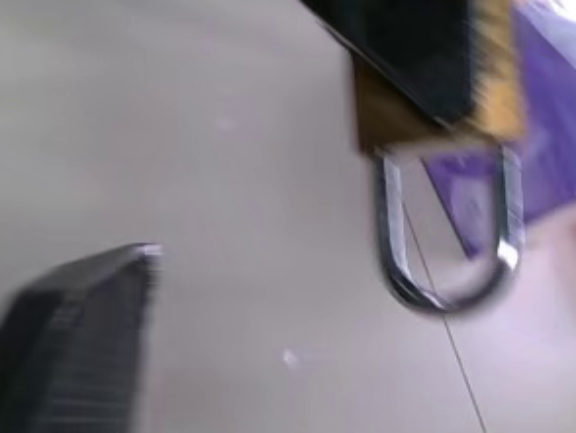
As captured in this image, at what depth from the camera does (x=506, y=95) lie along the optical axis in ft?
0.365

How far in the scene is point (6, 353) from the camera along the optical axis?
0.070 meters

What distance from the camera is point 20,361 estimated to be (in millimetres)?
69

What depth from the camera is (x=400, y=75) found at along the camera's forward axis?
103 mm

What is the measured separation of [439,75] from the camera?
104 millimetres

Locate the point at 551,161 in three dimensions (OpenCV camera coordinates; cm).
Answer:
(11.1, -2.3, 32.5)

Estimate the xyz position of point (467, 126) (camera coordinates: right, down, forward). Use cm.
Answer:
(2.5, -1.2, 10.7)

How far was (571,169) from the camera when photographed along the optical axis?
319mm

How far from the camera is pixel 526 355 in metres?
0.354

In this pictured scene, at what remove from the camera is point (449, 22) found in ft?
0.337

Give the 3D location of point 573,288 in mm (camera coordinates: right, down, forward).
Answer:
(156, 40, 420)

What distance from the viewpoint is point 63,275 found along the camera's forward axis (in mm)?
85

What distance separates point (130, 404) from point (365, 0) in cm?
5.9
